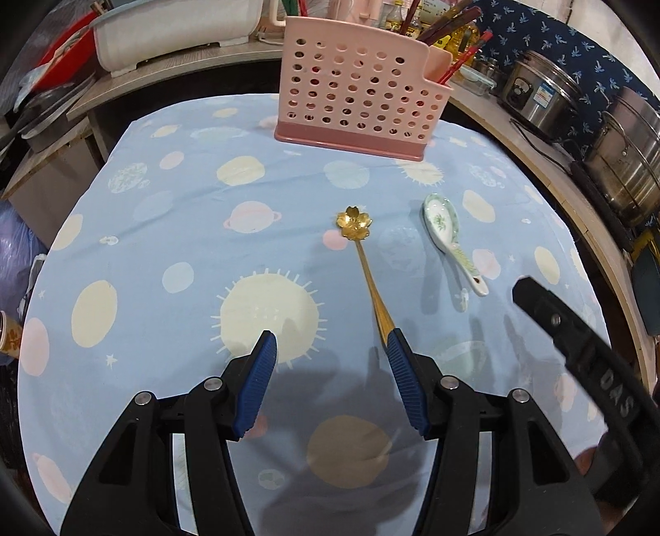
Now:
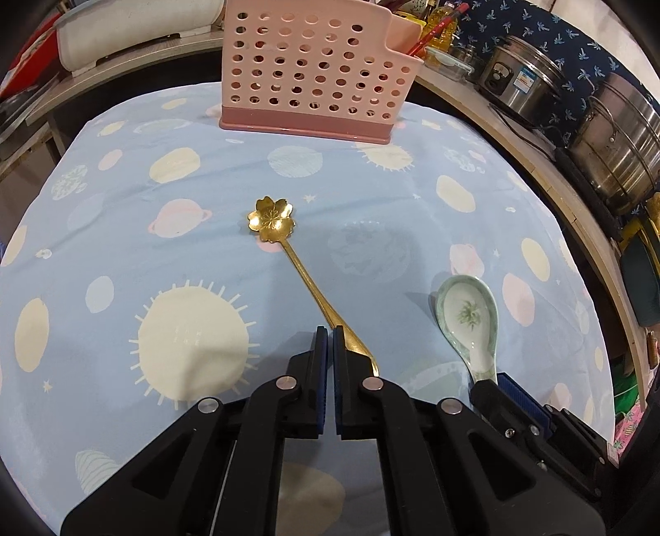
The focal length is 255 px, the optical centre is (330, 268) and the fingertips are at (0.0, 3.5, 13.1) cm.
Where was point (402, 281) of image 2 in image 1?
[435, 277]
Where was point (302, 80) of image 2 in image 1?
[352, 103]
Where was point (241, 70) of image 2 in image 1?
[298, 90]
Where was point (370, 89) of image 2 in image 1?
[408, 113]
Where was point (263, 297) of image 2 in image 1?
[330, 284]
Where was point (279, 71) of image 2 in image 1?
[332, 94]
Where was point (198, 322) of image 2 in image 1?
[276, 302]
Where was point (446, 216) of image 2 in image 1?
[470, 226]
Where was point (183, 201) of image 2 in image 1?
[254, 202]
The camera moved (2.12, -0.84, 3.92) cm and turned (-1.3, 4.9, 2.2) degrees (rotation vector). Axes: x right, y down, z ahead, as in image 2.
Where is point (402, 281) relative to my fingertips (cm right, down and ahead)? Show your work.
Same point in image 1: (435, 277)
Lens distortion: small
With the camera's turn undone = (435, 277) rotated by (1.3, -4.9, -2.2) degrees = (410, 268)
Disparity in y = 268 - 281 = -13 px
Pixels from centre = 268 - 268 = 0 px
Depth = (focal length * move down - pixels from centre * move ahead) / disparity = (255 * (-0.84) - 0 * 3.92) / (-13) = (-214.2 - 0) / (-13) = -214.2 / (-13) = 16.5 cm
Right of the camera ≈ 4.8 cm
Down from the camera ≈ 0.9 cm
From the fingertips = (right, down, depth) - fingertips = (4.8, 0.9, 16.5) - (0.0, 3.5, 13.1) = (4.8, -2.6, 3.4) cm
Between the fingers? no
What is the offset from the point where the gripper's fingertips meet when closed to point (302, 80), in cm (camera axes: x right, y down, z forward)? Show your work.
Same point in image 1: (352, 103)
Lens distortion: too large to triangulate
Estimated depth ≈ 17.9 cm
Right of the camera ≈ -2.5 cm
Down from the camera ≈ -16.5 cm
From the fingertips = (right, down, depth) - fingertips = (-2.5, -16.5, 17.9) - (0.0, 3.5, 13.1) = (-2.5, -20.0, 4.8) cm
Between the fingers? no
